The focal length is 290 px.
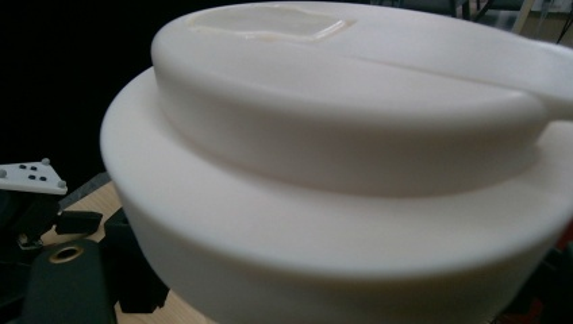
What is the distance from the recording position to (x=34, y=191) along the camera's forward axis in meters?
0.210

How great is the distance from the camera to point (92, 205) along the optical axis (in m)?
0.371

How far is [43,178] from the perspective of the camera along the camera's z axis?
22.3 centimetres

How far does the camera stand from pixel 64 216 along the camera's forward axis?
304mm

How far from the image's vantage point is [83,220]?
0.318 meters

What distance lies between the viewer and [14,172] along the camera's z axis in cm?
21.9

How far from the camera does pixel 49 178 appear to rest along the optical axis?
0.754 ft

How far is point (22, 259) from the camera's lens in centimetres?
21.2

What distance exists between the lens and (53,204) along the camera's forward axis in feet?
0.749
